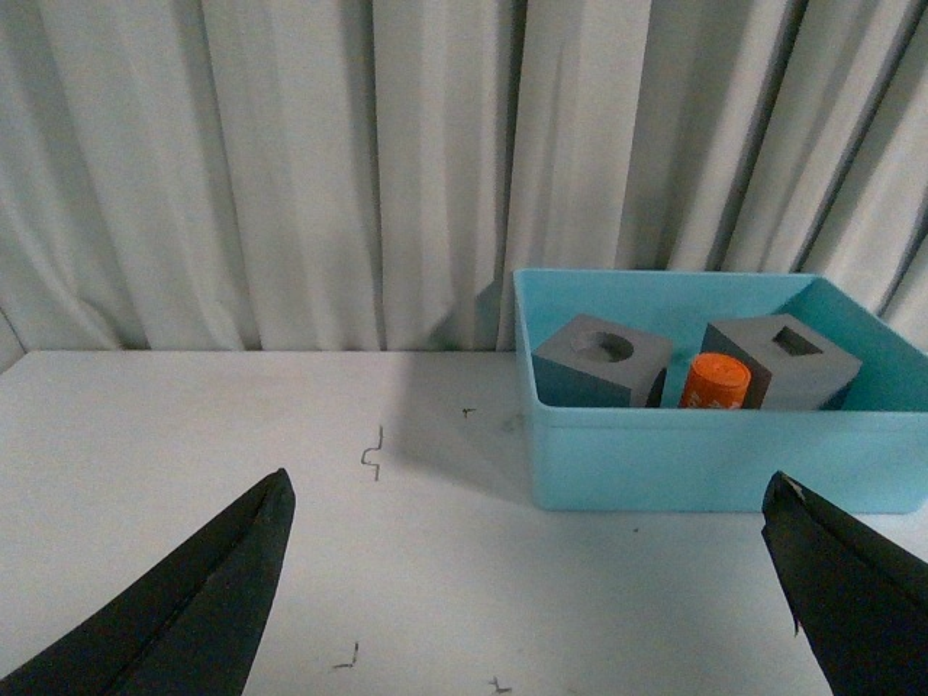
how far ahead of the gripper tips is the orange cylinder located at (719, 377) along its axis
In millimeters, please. ~301 mm
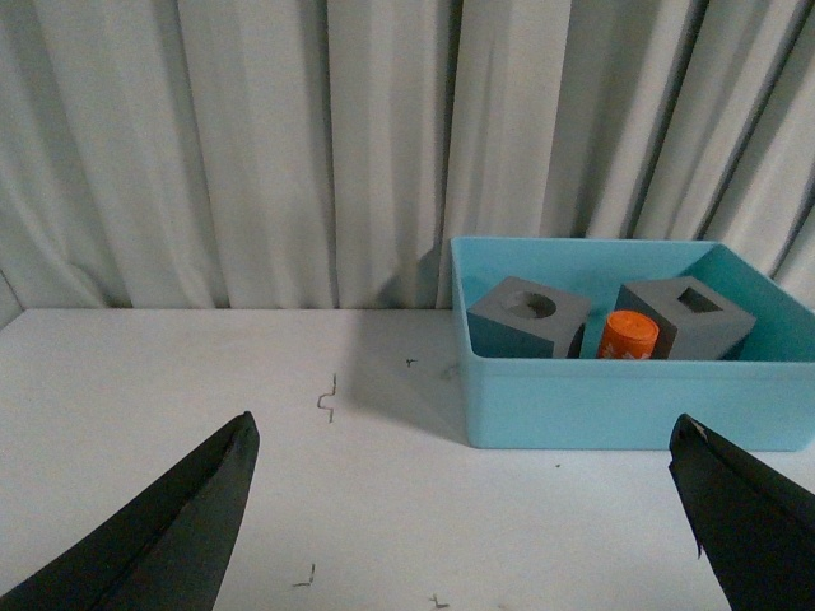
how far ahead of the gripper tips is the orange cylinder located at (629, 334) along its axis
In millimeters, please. ~298 mm
